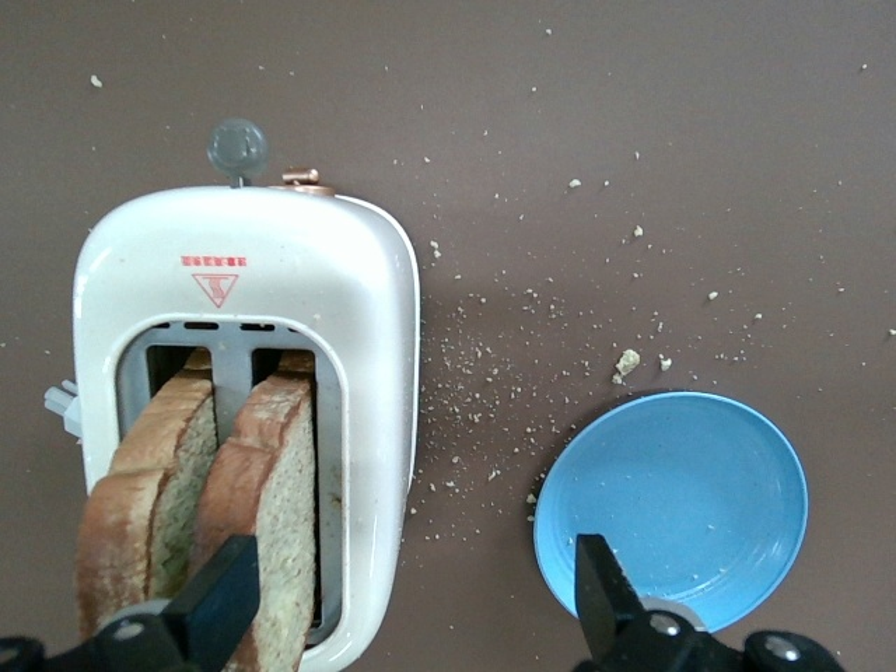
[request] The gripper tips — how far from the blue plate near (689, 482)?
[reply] roughly 30.1 cm
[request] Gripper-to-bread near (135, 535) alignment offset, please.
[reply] Move the gripper 8.3 cm left and 0.6 cm up.
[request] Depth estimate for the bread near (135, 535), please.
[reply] 15.8 cm from the camera.
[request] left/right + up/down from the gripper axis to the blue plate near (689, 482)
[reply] Aligning the claw with the blue plate near (689, 482) in the gripper's frame takes 18.5 cm right and 6.2 cm down.
